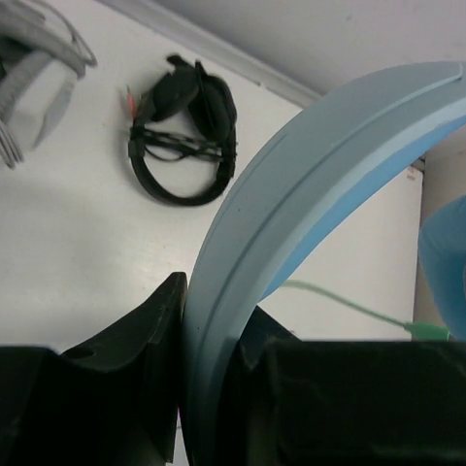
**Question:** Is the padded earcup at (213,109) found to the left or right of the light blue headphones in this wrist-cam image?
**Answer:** Left

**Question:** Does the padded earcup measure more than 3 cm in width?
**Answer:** Yes

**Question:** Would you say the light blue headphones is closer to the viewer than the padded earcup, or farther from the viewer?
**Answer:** Closer

